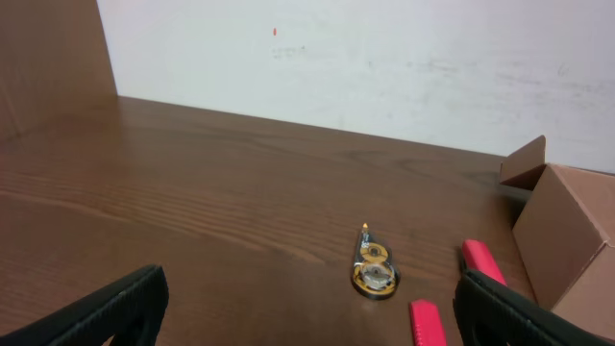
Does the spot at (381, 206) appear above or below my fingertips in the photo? Above.
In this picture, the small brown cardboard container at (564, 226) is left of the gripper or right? Right.
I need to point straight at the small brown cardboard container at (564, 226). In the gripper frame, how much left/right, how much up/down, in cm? Right: 23.8 cm, then down: 9.8 cm.
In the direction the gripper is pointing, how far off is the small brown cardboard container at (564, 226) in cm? About 16.7 cm.
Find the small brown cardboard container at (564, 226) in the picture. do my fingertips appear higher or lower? Lower.
